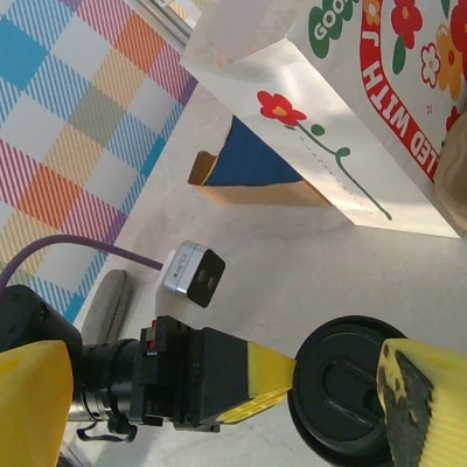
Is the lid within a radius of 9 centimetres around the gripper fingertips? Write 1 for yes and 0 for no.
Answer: 0
